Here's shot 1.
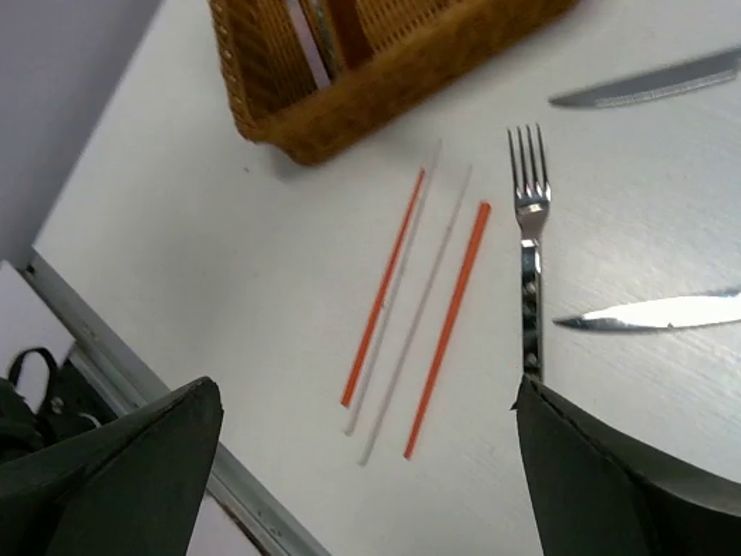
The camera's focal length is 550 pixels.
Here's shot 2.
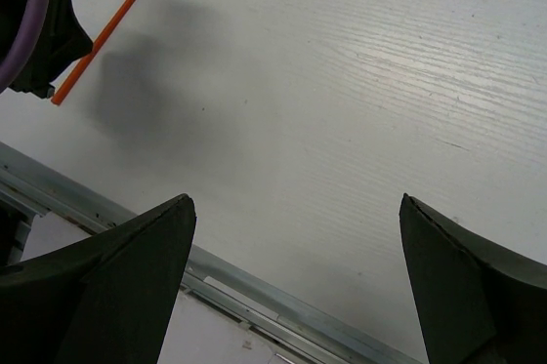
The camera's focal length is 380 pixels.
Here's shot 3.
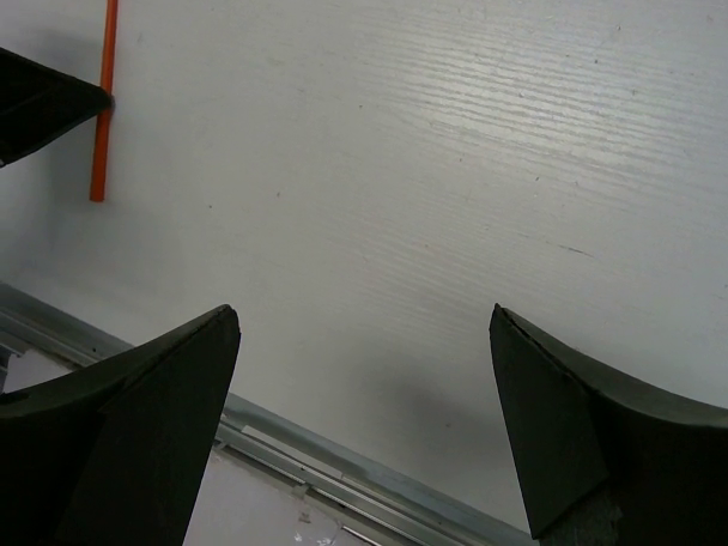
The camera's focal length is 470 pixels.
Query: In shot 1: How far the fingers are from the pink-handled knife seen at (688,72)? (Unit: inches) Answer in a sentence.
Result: The distance separating the pink-handled knife seen at (688,72) from the fingertips is 13.1 inches.
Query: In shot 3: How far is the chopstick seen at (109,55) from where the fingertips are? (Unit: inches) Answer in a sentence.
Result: Measured from the fingertips, the chopstick seen at (109,55) is 11.4 inches away.
